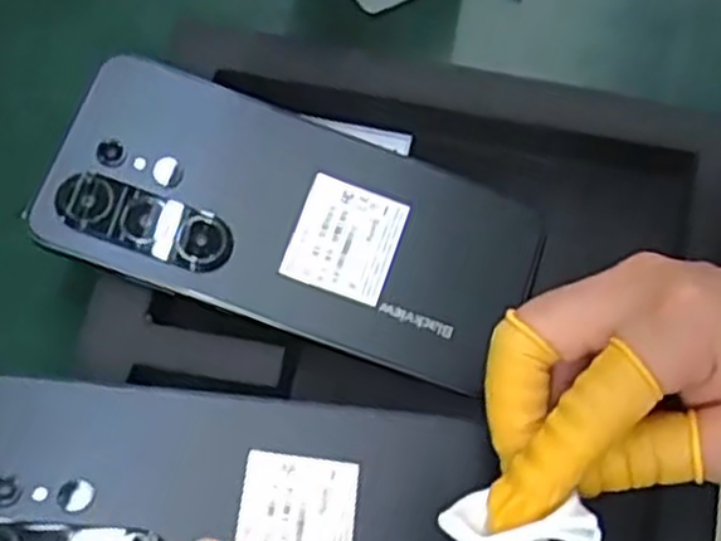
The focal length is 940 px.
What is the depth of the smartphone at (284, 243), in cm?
33.2
